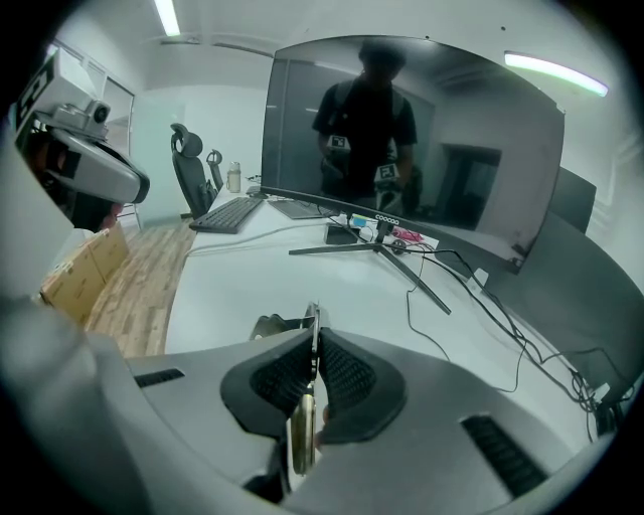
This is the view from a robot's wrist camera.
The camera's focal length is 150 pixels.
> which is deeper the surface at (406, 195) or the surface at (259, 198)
the surface at (259, 198)
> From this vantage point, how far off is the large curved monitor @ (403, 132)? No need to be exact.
19cm
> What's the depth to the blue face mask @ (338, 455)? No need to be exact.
not visible
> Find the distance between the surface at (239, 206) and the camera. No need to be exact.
53cm
